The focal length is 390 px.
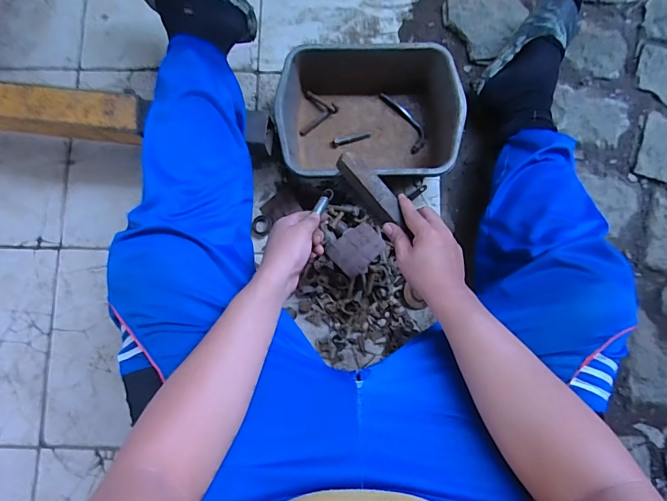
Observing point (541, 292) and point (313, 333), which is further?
point (313, 333)

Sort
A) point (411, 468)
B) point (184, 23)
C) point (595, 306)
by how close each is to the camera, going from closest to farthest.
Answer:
point (411, 468), point (595, 306), point (184, 23)

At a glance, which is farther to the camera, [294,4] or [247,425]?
[294,4]

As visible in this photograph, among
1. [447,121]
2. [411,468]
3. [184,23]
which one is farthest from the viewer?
[447,121]

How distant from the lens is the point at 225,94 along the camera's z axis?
619 millimetres

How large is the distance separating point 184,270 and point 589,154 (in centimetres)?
81.8

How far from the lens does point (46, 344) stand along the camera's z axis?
2.587ft

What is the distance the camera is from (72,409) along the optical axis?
0.787m

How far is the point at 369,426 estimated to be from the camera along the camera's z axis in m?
0.448

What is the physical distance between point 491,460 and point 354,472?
150 mm

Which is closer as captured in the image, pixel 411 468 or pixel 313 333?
pixel 411 468

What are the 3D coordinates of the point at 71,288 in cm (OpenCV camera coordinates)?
(-54.9, 7.8, 81.0)

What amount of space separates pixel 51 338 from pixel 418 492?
30.24 inches

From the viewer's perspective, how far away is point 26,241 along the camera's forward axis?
0.812 meters

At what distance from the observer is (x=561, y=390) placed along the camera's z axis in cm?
40.3

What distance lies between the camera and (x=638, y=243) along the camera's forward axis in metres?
0.785

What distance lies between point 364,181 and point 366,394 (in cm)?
28.6

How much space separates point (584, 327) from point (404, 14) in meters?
0.732

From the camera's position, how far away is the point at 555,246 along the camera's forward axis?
1.755ft

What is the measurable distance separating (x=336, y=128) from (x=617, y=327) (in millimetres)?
600

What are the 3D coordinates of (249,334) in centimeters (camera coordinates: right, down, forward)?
(-9.8, 9.8, 45.2)

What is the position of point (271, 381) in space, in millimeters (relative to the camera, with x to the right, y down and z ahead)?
(-74, 156, 465)

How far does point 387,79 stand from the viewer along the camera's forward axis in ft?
2.652
